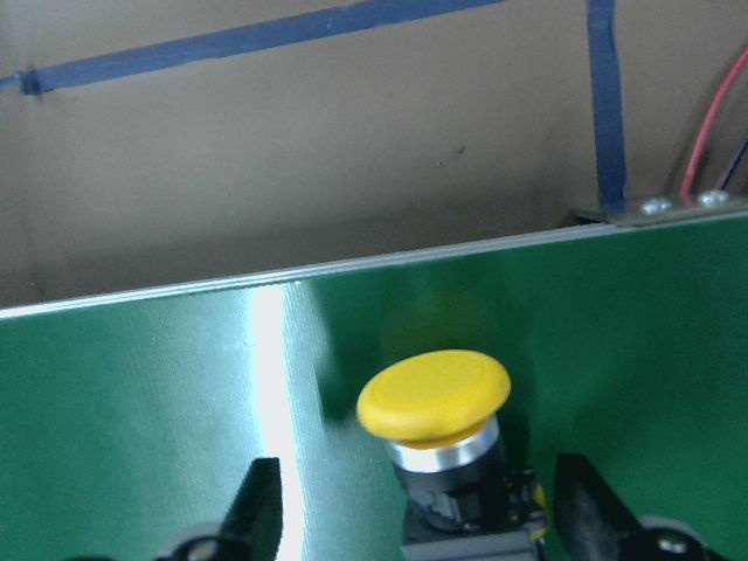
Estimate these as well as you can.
**Question:** How far away is the yellow button seen at [433, 397] from the hand's fingertips (cm)?
**Answer:** 3.8

